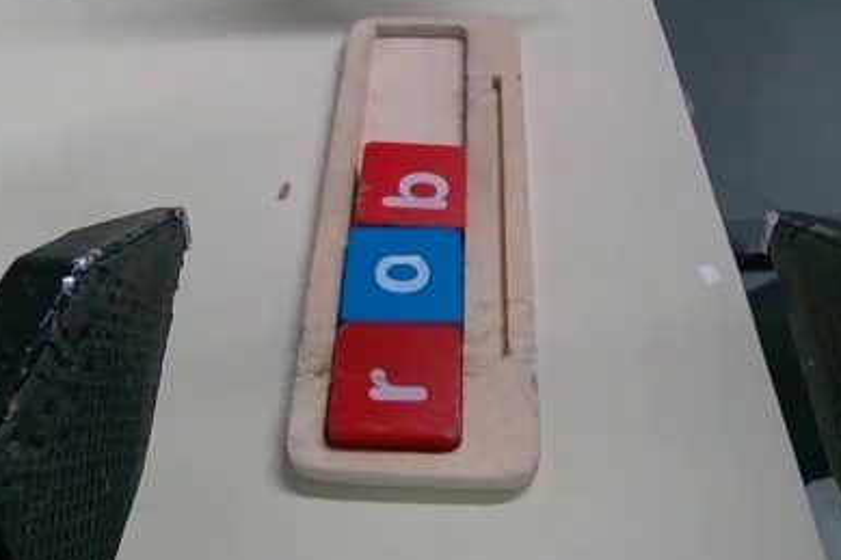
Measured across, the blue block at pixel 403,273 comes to 3.1 cm.
